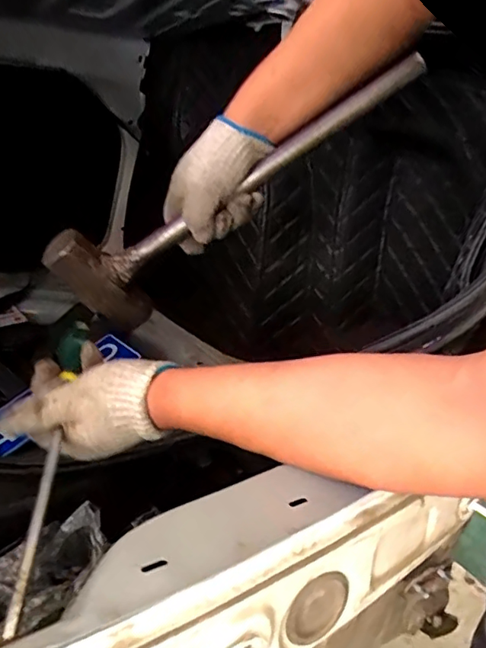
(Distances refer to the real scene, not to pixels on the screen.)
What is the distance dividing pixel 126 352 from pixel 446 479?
0.758 meters

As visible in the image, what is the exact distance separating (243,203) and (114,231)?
2.778 ft

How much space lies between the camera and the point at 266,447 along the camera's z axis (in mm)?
376

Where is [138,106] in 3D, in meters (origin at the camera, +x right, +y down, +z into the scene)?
(-0.215, -0.447, 1.068)

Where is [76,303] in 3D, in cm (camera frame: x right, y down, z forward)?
(-36.4, -4.4, 113.6)

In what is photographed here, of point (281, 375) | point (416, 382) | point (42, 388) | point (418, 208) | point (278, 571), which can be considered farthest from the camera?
point (418, 208)

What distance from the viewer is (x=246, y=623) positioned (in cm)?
27.0

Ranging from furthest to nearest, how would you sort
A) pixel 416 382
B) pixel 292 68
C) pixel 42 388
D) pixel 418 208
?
pixel 418 208 → pixel 292 68 → pixel 42 388 → pixel 416 382

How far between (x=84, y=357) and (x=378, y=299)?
55.0 cm

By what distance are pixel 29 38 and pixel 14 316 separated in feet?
1.725

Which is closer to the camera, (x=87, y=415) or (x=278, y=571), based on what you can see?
(x=278, y=571)

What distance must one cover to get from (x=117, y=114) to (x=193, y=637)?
1011 mm

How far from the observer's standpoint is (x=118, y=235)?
132.3 centimetres

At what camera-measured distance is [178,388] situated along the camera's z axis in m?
0.402

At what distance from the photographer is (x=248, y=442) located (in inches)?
15.06

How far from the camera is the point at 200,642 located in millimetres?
255

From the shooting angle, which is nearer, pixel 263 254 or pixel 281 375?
pixel 281 375

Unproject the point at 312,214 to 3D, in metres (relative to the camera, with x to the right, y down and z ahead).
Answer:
(0.116, -0.182, 0.865)

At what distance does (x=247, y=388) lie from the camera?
0.381 meters

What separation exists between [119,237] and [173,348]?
0.478 metres

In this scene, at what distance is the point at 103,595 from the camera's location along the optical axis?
0.841 feet

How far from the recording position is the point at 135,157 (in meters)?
1.152

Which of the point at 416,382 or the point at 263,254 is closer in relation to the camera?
the point at 416,382
